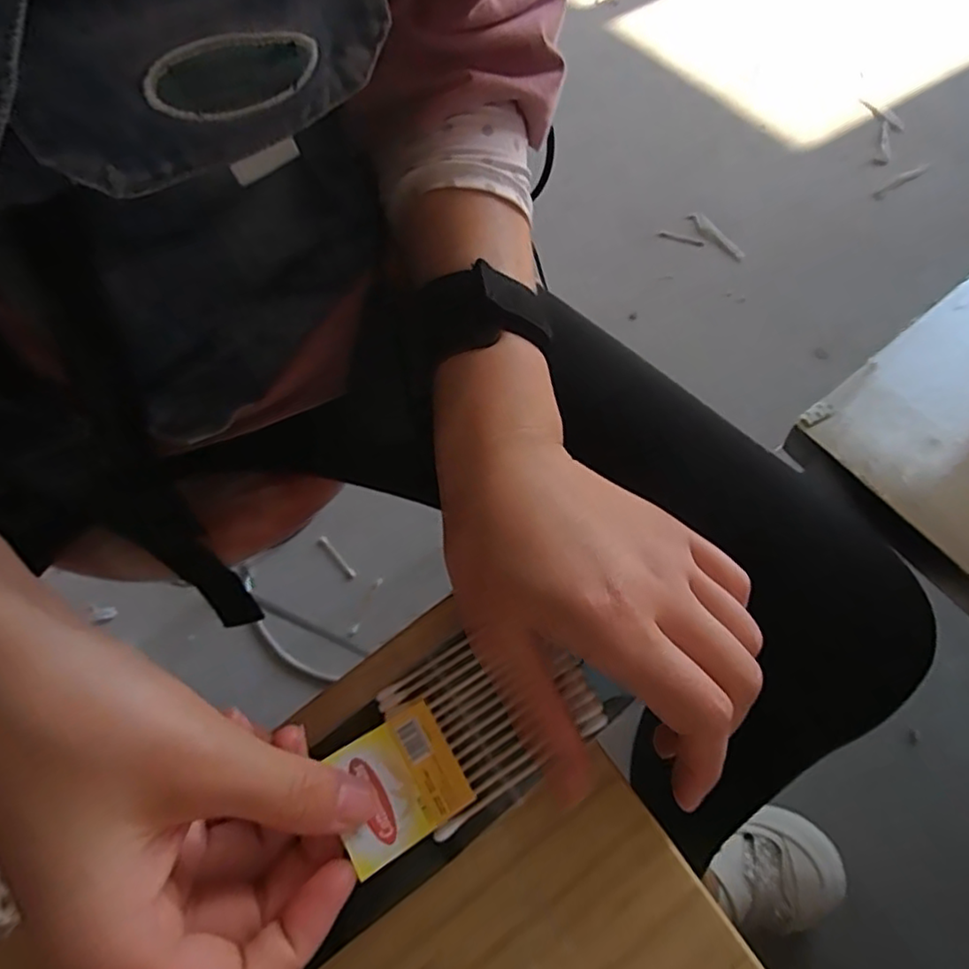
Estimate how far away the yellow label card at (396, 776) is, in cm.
21.8
